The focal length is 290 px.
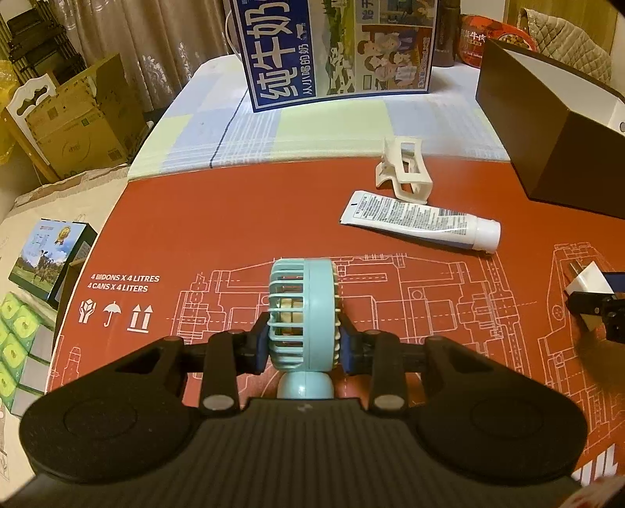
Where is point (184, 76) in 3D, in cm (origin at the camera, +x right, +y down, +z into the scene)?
(-66.1, -95.2, 131.2)

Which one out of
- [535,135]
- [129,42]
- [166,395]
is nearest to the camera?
[166,395]

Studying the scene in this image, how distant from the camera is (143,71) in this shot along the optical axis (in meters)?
1.24

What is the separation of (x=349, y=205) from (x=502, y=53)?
31.1cm

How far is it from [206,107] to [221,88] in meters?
0.07

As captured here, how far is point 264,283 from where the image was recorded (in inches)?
8.93

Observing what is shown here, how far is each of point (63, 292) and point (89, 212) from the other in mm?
424

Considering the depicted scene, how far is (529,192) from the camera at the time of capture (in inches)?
9.85

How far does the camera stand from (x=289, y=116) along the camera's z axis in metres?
0.37

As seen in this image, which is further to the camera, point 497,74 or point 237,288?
point 497,74

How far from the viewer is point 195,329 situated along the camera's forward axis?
0.680 feet

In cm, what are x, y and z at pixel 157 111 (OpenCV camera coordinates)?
(-86.2, -80.3, 142.2)

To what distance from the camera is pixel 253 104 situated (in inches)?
14.74

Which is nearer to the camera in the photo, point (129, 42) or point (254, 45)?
point (254, 45)

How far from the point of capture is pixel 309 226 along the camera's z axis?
0.26 metres

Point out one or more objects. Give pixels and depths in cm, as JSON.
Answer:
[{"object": "mini fan", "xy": [303, 313], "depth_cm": 12.8}]

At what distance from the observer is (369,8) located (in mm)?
272

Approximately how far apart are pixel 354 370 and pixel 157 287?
19.7cm
